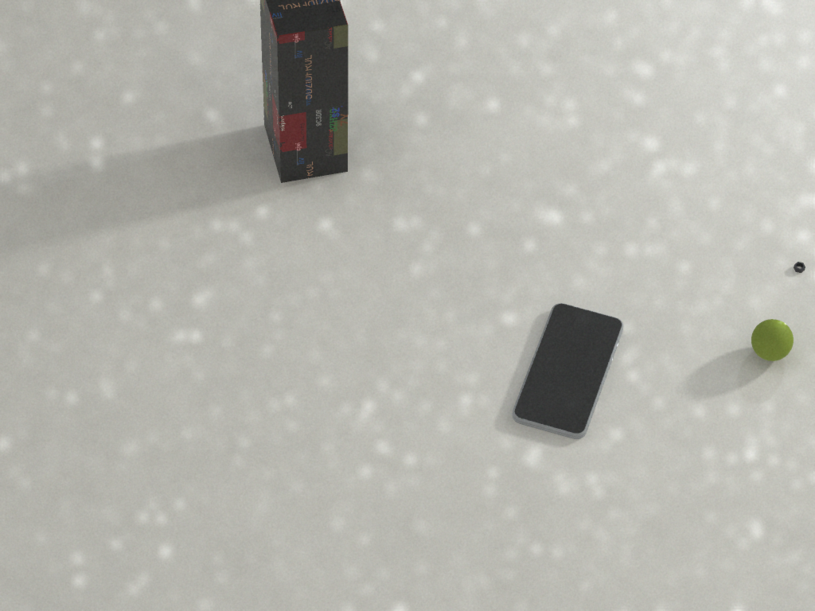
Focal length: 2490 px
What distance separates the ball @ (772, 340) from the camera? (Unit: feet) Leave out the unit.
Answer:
7.7
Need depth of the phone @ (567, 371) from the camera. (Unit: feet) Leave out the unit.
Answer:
7.7
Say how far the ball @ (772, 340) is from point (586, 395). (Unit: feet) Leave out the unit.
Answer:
0.6
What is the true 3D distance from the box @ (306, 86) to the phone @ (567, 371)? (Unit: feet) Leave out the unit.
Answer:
1.2
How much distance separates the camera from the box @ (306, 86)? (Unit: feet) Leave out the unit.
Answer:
7.9
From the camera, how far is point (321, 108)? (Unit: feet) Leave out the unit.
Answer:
8.0
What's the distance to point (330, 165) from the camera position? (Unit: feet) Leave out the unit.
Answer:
8.2
